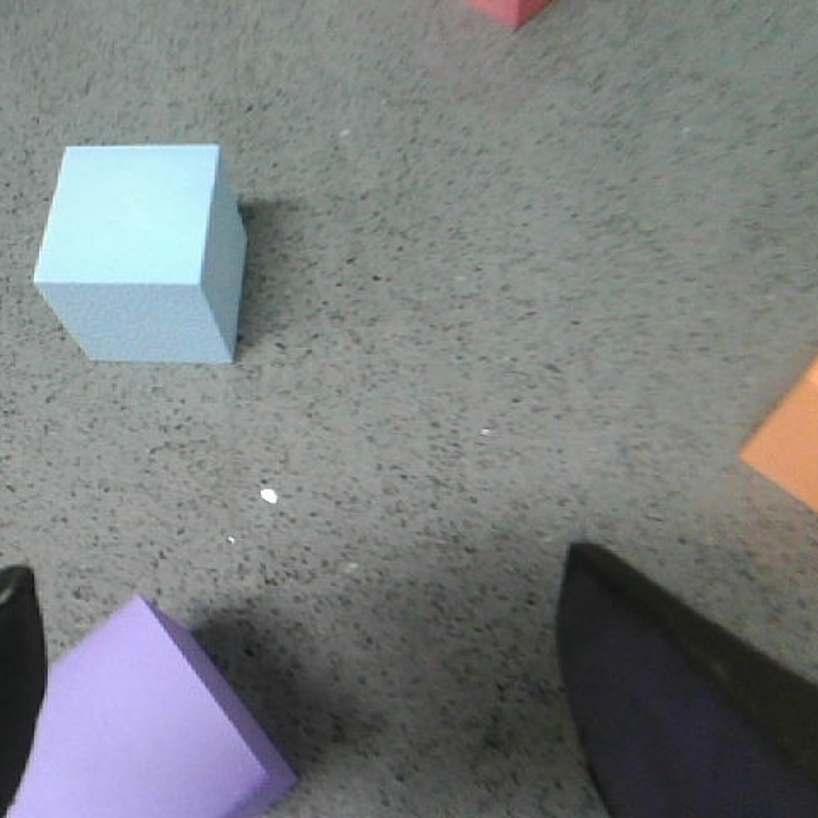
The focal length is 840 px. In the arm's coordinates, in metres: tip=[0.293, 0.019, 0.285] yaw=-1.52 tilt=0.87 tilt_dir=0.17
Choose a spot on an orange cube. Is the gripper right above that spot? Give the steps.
Orange cube: at (796, 450)
Where the gripper would land: (389, 752)
Error right in the picture ~ 0.135 m
Error up in the picture ~ 0.083 m
Picture right, in the arm's axes = (cos(yaw), sin(yaw)) = (cos(-1.52), sin(-1.52)) = (0.051, -0.999)
Picture up, in the arm's axes = (-sin(yaw), cos(yaw)) = (0.999, 0.051)
Move = error right * picture right + error up * picture up = 0.135 * (0.051, -0.999) + 0.083 * (0.999, 0.051) = (0.090, -0.131) m
Target = tip + move = (0.293, 0.019) + (0.090, -0.131) = (0.383, -0.112) m
Length of the move = sqrt(0.090**2 + (-0.131)**2) = 0.159 m
Lined up (within 0.02 m)? 0.159 >= 0.02, so no
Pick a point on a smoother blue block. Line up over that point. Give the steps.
Smoother blue block: at (140, 263)
Where the gripper would land: (389, 752)
Error right in the picture ~ -0.072 m
Error up in the picture ~ 0.151 m
Picture right, in the arm's axes = (cos(yaw), sin(yaw)) = (cos(-1.52), sin(-1.52)) = (0.051, -0.999)
Picture up, in the arm's axes = (-sin(yaw), cos(yaw)) = (0.999, 0.051)
Move = error right * picture right + error up * picture up = -0.072 * (0.051, -0.999) + 0.151 * (0.999, 0.051) = (0.147, 0.080) m
Target = tip + move = (0.293, 0.019) + (0.147, 0.080) = (0.440, 0.099) m
Length of the move = sqrt(0.147**2 + 0.080**2) = 0.167 m
Lined up before the move (within 0.02 m)? 0.167 >= 0.02, so no
